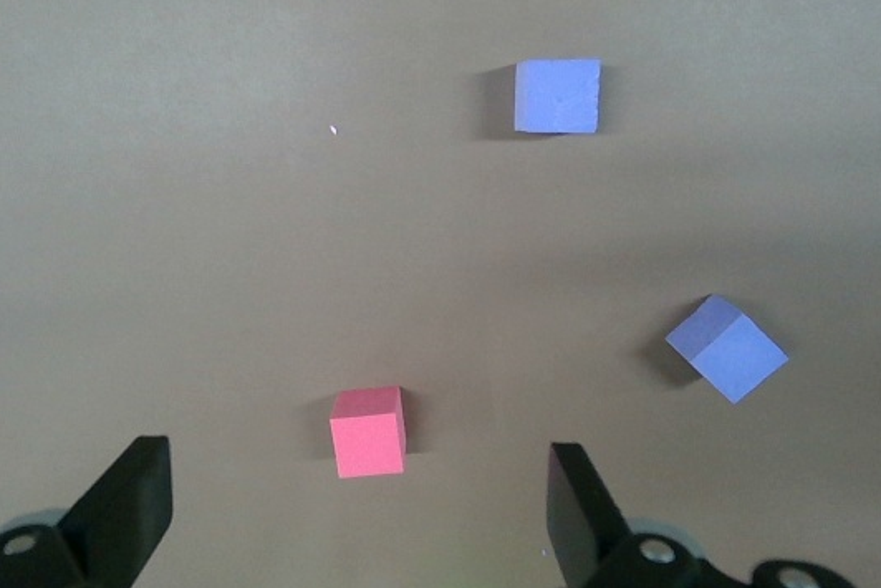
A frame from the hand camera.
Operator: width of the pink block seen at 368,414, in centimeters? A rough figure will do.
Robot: 6 cm
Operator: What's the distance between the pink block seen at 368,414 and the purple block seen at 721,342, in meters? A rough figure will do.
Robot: 0.31 m
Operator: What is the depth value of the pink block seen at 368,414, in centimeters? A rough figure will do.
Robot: 57 cm
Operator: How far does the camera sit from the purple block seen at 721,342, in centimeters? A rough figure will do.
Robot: 55 cm
